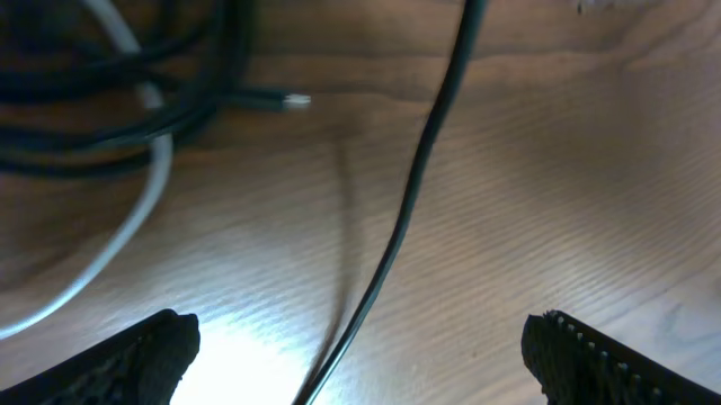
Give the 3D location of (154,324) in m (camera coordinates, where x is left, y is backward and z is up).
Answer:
(0.048, -0.084, -0.028)

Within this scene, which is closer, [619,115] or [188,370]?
[188,370]

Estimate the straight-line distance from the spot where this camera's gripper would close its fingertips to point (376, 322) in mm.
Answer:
77

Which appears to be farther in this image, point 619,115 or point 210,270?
point 619,115

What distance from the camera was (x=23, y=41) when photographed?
4.30 inches

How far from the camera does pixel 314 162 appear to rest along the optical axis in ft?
0.494

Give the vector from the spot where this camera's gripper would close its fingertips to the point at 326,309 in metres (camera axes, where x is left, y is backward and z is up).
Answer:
(0.015, -0.063, -0.012)

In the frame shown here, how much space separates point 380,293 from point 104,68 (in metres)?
0.135

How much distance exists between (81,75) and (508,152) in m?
0.186

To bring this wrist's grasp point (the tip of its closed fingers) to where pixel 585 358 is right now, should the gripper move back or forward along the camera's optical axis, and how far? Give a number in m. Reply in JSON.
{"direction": "back", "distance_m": 0.018}

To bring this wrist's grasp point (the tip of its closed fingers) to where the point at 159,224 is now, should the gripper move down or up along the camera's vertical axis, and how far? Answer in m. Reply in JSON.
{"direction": "up", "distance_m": 0.026}

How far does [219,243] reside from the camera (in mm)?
137

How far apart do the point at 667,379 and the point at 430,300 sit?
4.80 inches

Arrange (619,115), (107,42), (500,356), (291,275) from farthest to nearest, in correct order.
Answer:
(619,115), (500,356), (291,275), (107,42)

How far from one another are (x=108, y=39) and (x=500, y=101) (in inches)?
6.70

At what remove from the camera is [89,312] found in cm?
12.2

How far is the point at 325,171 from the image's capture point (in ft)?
0.501

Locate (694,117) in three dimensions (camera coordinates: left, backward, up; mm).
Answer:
(-246, -269, 64)

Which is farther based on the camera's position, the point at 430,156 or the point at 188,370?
the point at 430,156

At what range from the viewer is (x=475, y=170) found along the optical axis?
0.186 meters

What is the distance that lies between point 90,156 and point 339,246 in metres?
0.095

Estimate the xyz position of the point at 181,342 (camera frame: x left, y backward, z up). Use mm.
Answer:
(48, -96, -37)

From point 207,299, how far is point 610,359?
126 millimetres

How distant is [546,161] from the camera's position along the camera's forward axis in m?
0.207

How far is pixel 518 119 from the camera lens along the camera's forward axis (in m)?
0.196

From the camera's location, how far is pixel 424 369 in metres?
0.182

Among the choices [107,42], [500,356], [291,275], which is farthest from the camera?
[500,356]
